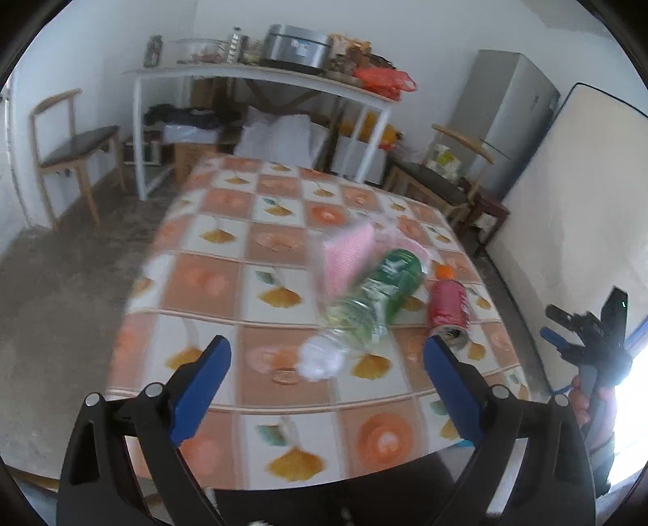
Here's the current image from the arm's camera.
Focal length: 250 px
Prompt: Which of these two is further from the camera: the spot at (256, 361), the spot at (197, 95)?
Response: spot at (197, 95)

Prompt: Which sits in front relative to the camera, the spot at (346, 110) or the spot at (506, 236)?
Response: spot at (506, 236)

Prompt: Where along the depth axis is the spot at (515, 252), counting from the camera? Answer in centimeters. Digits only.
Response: 136.8

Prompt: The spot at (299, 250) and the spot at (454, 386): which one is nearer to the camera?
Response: spot at (454, 386)

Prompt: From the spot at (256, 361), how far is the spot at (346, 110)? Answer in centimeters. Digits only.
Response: 213.4

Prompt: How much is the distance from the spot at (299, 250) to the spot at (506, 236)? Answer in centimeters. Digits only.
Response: 176.6

